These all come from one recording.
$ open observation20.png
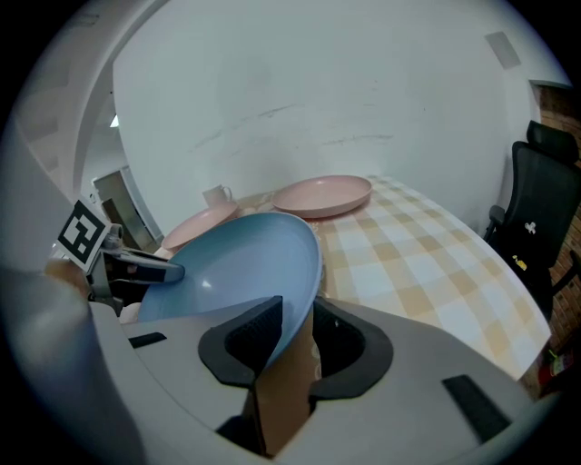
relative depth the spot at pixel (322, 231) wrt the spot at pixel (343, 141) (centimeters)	-18
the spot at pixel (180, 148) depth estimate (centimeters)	46
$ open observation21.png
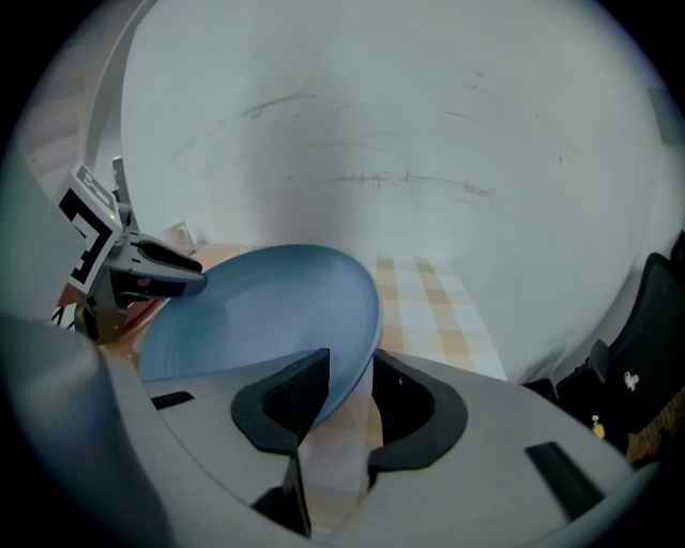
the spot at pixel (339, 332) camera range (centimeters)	14
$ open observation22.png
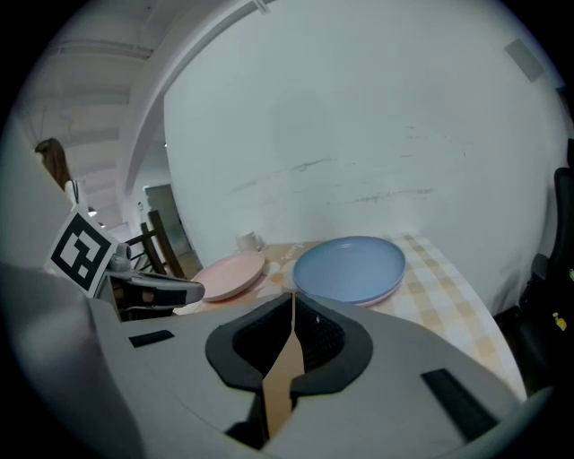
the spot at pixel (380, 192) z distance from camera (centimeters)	38
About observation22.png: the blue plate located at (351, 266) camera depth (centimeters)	32
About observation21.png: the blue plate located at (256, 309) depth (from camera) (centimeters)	17
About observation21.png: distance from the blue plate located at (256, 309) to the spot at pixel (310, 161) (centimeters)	25
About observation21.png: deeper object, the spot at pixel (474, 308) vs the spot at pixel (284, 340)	spot at pixel (474, 308)
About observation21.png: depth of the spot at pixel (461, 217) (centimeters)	24
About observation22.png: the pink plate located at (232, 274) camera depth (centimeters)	42
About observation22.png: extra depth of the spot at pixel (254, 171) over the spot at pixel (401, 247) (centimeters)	20
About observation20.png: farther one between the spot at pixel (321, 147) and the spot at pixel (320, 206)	spot at pixel (321, 147)
